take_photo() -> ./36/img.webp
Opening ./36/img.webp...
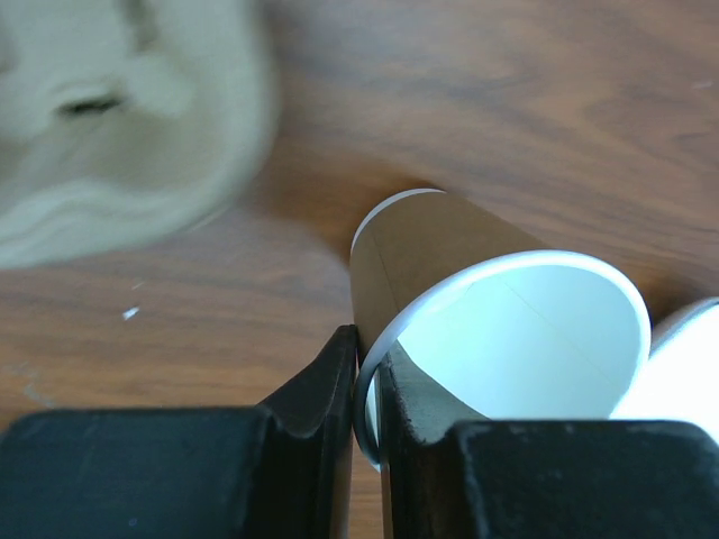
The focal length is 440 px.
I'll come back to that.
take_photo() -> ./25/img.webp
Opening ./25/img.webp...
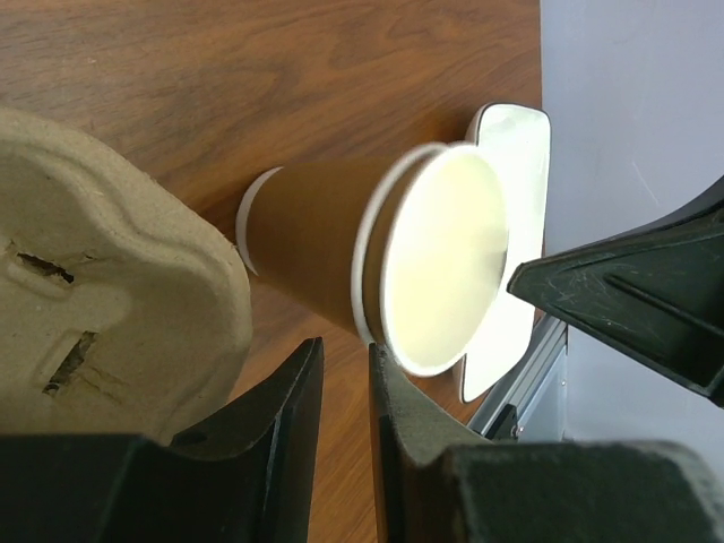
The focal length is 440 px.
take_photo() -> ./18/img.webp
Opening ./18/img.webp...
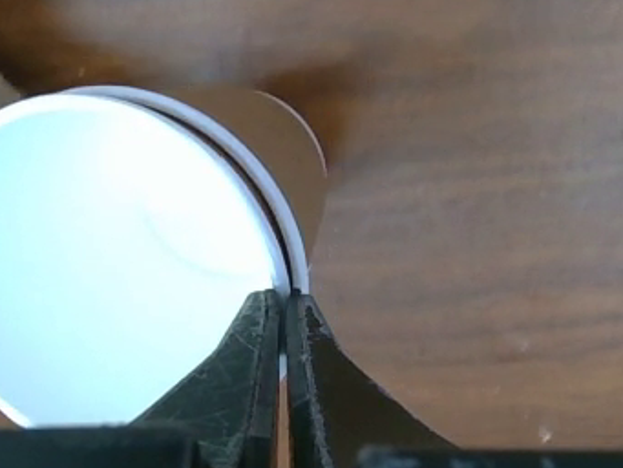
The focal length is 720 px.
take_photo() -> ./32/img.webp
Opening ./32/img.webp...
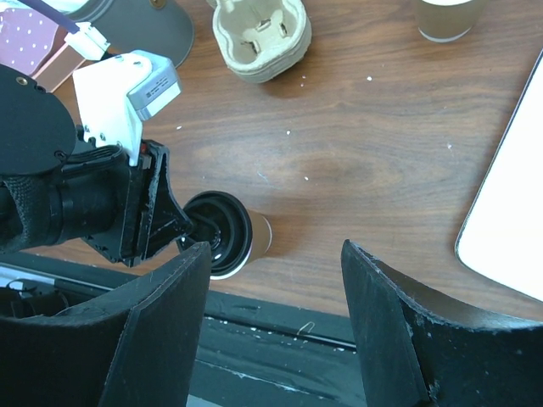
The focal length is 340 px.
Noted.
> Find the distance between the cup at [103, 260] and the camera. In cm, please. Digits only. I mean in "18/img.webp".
19.2
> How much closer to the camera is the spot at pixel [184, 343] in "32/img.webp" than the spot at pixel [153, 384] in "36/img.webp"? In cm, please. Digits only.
10.5
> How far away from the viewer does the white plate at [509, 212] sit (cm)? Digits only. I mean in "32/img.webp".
31.7
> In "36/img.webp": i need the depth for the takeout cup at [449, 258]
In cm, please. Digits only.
11.8
